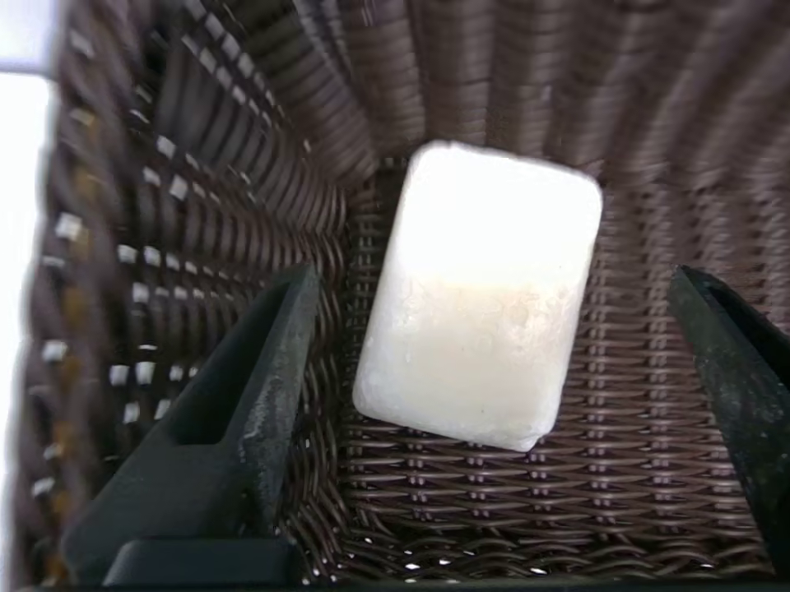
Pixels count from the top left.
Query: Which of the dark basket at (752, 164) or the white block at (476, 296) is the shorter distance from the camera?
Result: white block
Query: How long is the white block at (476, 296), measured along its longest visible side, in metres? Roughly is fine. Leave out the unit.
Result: 0.09
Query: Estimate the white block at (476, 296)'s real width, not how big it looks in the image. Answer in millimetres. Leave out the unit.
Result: 60
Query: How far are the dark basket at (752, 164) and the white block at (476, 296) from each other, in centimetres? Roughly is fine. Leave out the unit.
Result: 11
